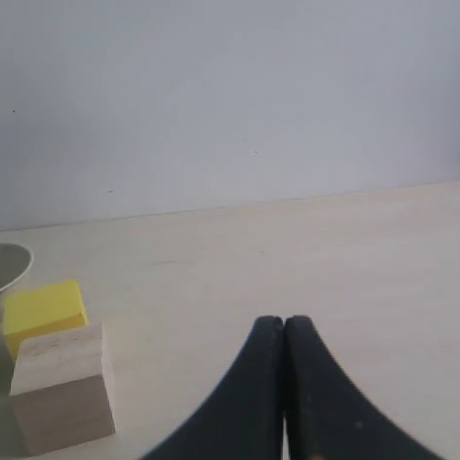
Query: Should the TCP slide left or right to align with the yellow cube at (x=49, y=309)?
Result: left
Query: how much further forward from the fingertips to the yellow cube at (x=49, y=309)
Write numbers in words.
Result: twenty-six centimetres
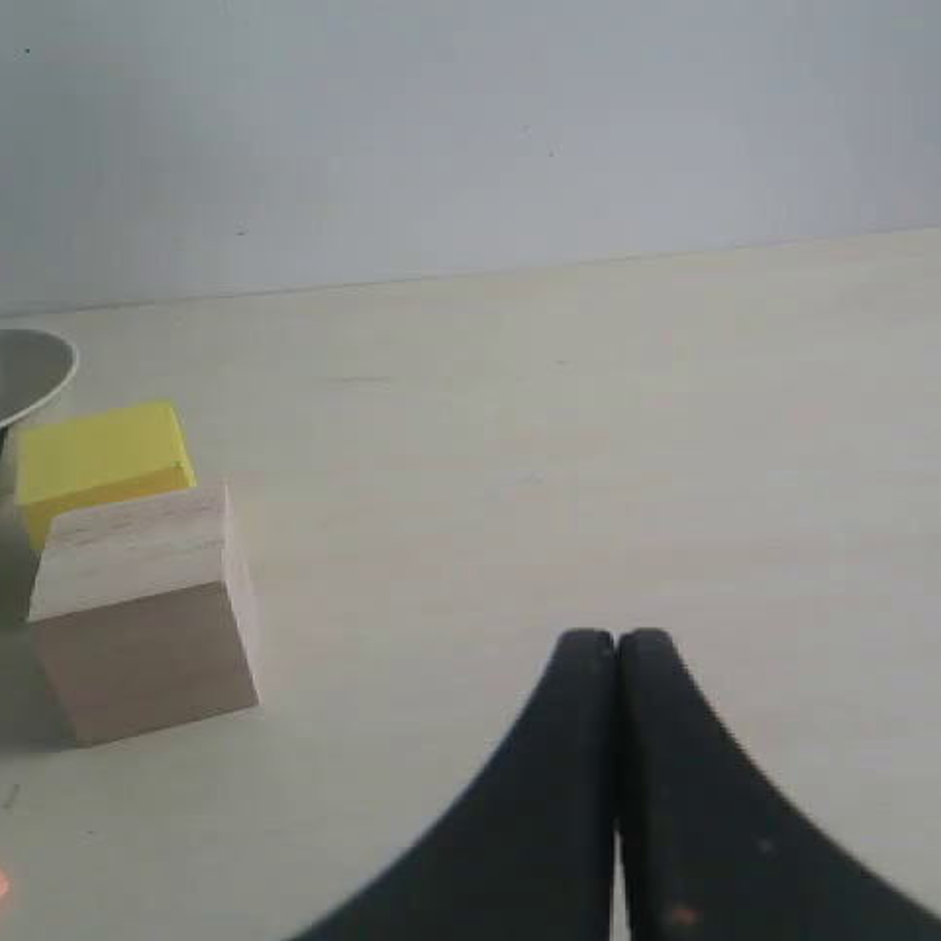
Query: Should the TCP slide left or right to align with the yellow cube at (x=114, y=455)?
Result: left
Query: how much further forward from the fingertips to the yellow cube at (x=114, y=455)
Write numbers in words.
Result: twenty-six centimetres
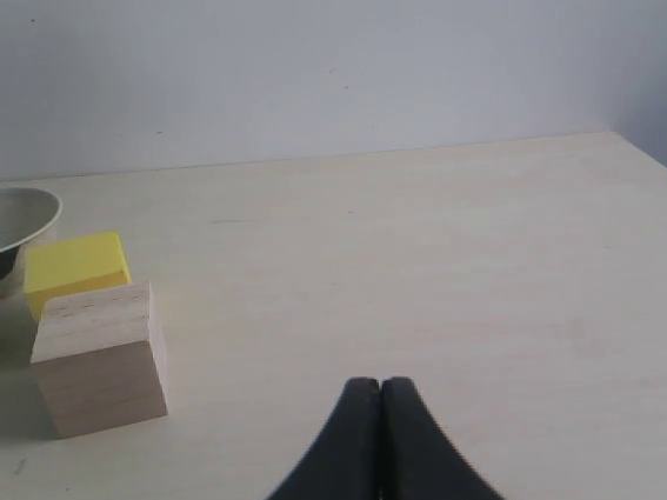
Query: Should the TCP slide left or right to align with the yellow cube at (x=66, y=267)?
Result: left
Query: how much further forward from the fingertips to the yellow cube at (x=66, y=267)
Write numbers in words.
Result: twenty-six centimetres
